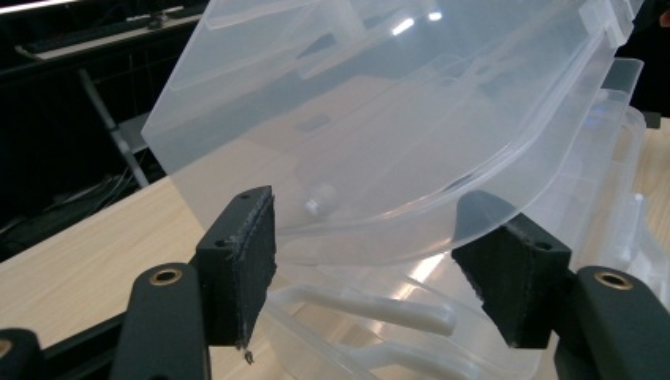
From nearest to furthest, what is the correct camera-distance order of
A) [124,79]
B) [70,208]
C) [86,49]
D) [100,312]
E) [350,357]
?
[350,357]
[100,312]
[86,49]
[124,79]
[70,208]

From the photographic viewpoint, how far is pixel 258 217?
8.9 centimetres

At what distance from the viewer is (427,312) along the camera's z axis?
0.473 feet

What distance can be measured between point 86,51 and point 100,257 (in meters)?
0.788

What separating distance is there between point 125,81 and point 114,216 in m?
1.387

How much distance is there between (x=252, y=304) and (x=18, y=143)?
208.9 centimetres

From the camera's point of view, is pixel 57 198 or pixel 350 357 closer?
pixel 350 357

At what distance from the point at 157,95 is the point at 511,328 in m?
1.911

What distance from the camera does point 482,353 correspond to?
0.245m

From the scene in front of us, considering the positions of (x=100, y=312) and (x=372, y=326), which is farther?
(x=100, y=312)

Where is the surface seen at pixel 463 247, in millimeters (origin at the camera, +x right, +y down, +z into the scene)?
(41, 18, 108)

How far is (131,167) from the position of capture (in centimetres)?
156.5

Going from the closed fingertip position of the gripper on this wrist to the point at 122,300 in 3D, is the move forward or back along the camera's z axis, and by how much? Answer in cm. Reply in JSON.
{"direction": "forward", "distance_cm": 21.8}

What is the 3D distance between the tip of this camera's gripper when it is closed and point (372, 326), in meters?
0.190

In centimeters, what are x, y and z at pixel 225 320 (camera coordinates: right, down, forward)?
(-2.4, 2.8, 7.4)

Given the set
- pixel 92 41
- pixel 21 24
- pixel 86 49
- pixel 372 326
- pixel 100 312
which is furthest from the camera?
pixel 21 24

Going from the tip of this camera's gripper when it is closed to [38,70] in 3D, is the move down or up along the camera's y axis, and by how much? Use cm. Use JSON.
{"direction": "up", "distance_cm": 30.3}

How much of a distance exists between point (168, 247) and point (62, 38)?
3.883ft

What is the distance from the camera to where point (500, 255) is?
3.29 inches

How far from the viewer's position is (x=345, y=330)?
0.898ft

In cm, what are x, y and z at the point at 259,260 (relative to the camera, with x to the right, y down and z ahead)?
(-1.9, 1.8, 8.7)

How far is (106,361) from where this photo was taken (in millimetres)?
63

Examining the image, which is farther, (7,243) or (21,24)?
(7,243)

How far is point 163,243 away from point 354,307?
11.74 inches

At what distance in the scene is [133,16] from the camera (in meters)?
1.394

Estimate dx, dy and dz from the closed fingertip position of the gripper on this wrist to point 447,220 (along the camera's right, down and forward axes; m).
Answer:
(0.020, 0.001, -0.024)

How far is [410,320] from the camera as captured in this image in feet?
0.502
